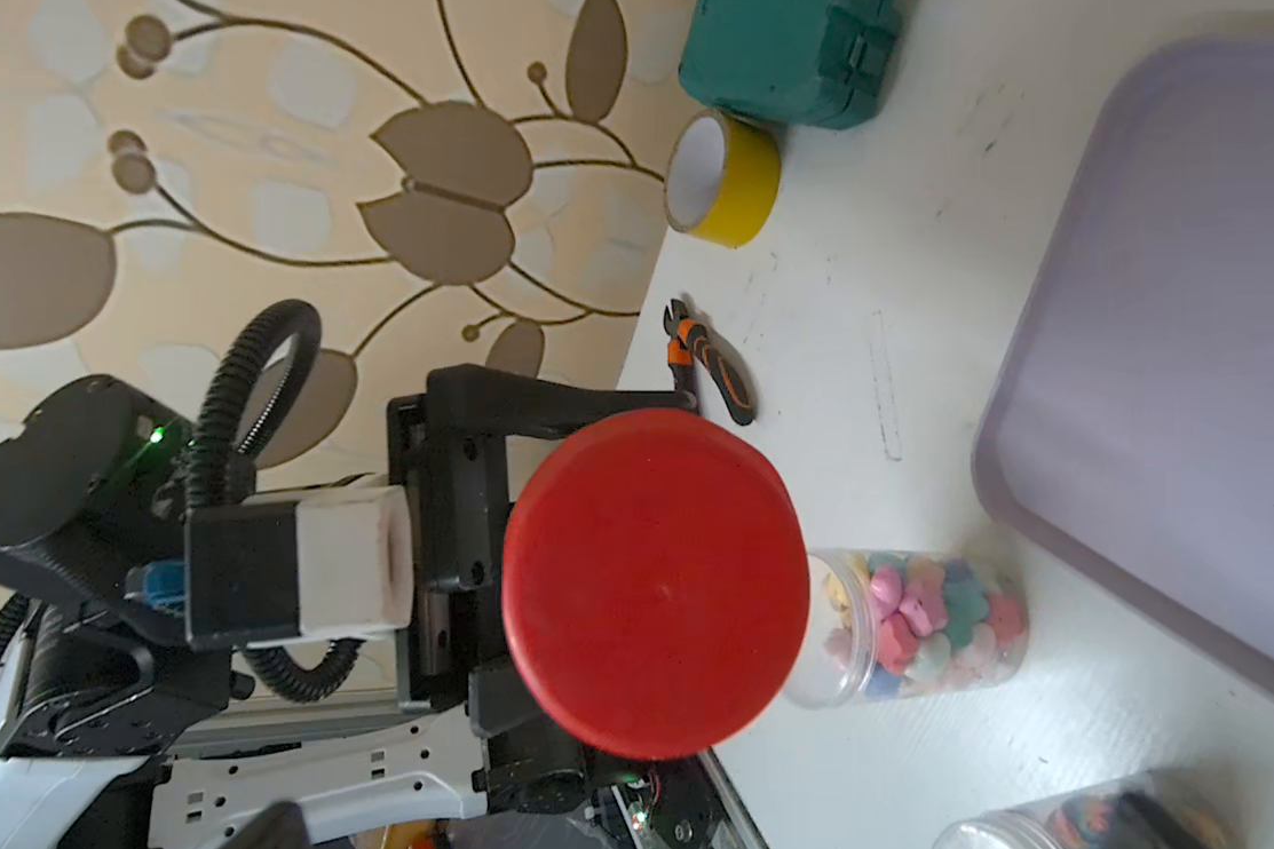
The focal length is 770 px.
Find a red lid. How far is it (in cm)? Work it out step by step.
Location: (657, 552)
Endpoints: (503, 584), (807, 584)
Apparent size = 807 − 503 = 304 px
Actual size ≈ 6.1 cm
Depth = focal length × actual size / apparent size = 770 × 6.1 / 304 = 15.5 cm
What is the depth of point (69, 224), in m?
0.569
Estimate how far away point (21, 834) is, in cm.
37.4
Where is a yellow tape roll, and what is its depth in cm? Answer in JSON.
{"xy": [725, 165], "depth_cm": 55.6}
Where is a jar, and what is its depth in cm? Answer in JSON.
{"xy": [916, 623], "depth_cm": 33.4}
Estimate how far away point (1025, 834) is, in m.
0.251
